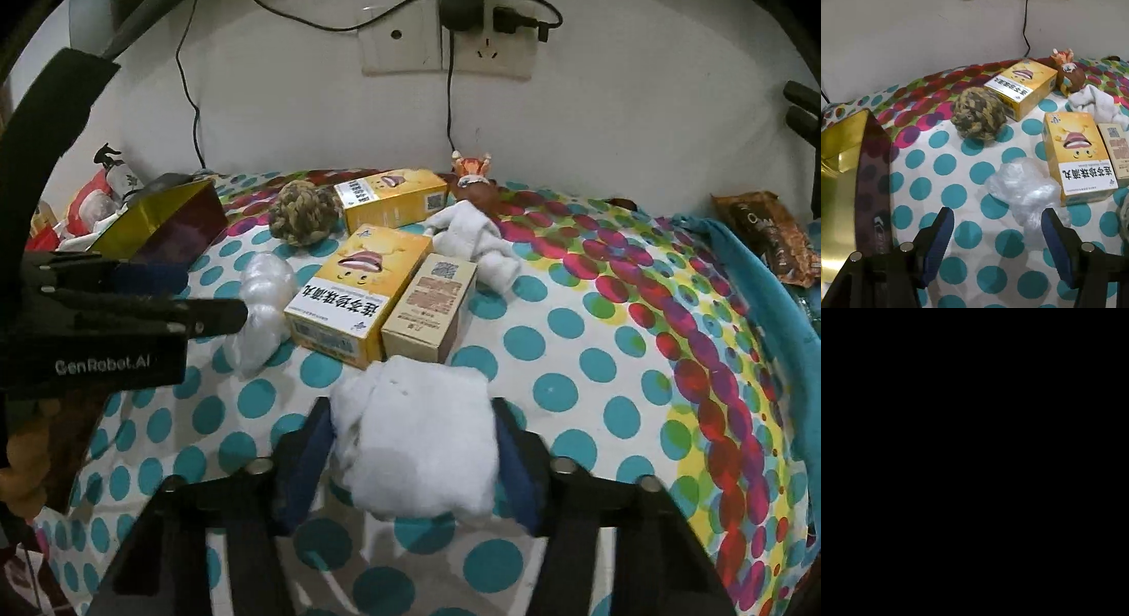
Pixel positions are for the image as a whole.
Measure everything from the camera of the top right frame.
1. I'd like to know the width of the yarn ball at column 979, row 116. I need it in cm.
5.1 centimeters.
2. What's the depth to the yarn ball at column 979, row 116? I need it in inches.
6.2 inches.
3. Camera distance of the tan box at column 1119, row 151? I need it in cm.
14.3 centimeters.
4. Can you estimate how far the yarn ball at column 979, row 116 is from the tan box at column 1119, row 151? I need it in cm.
13.4 centimeters.
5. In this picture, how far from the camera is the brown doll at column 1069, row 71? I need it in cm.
20.1 centimeters.
